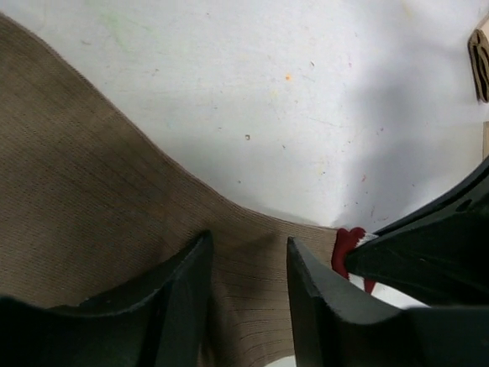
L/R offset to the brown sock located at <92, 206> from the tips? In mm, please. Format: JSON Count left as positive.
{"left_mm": 56}
